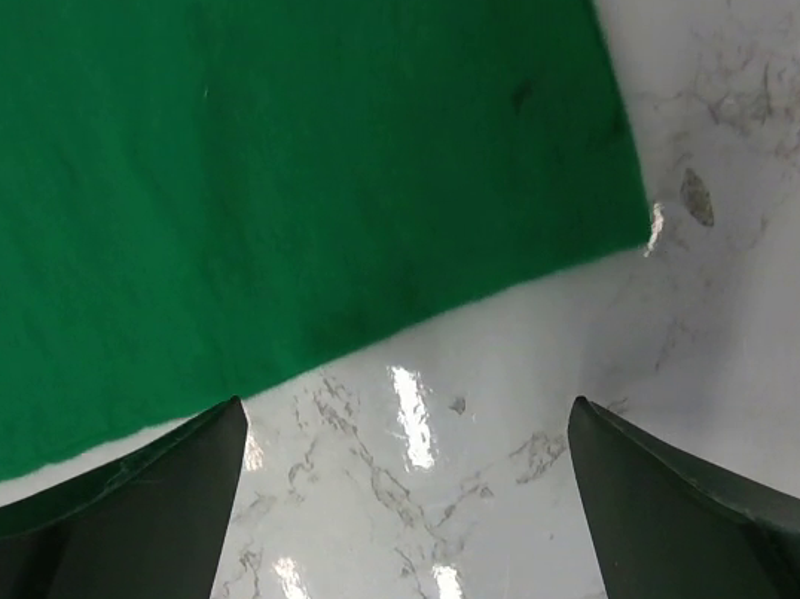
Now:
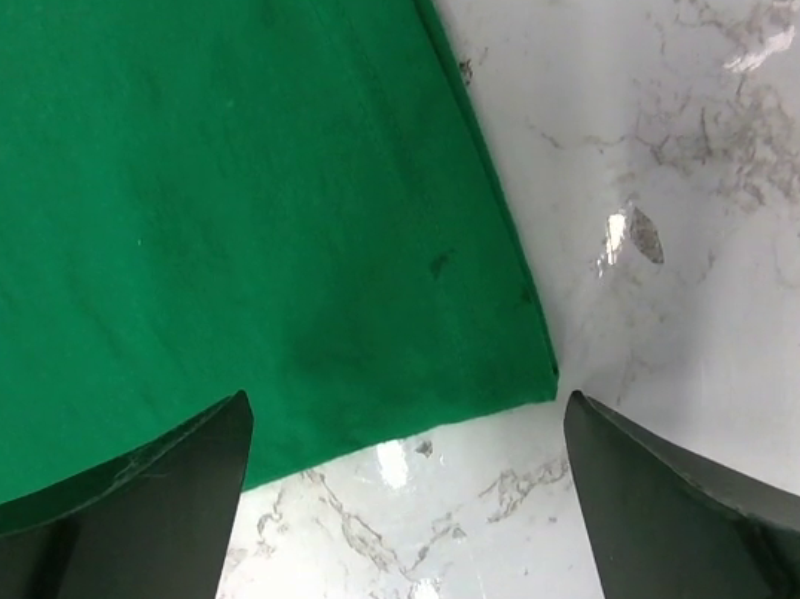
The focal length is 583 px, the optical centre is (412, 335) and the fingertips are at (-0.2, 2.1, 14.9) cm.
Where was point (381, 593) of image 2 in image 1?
[406, 549]
